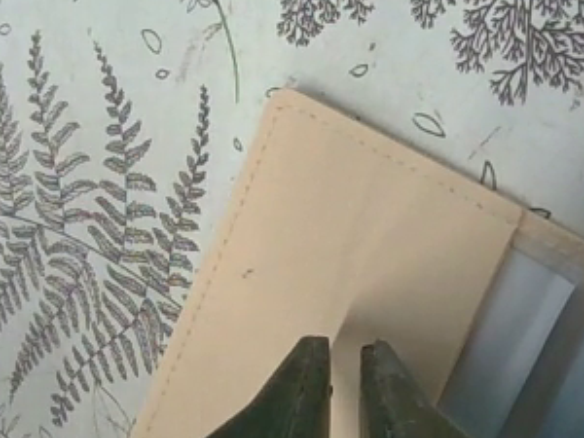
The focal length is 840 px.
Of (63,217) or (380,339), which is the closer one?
(380,339)

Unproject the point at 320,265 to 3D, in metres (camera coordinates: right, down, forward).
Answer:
(0.006, 0.009, 0.164)

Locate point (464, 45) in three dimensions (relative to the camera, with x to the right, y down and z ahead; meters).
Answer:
(0.030, -0.030, 0.146)

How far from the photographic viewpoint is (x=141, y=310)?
0.665 feet

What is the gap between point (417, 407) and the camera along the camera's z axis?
10.7cm

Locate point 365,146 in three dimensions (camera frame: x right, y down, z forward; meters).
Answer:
(0.014, -0.013, 0.159)

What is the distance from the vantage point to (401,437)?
10.0cm

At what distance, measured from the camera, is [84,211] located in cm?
21.9

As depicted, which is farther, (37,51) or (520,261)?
(37,51)

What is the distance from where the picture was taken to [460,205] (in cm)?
14.4

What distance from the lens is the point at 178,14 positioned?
197mm

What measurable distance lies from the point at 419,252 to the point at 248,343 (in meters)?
0.047

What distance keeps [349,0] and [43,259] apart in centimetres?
11.6

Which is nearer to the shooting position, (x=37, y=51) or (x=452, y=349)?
(x=452, y=349)

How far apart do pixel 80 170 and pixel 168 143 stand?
35 millimetres

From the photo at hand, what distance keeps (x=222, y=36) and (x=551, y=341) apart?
0.322 feet

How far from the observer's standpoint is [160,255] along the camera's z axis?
19.8 cm

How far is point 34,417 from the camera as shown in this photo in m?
0.233

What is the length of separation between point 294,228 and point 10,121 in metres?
0.113

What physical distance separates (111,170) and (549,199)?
0.381ft

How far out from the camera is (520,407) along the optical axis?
135 millimetres
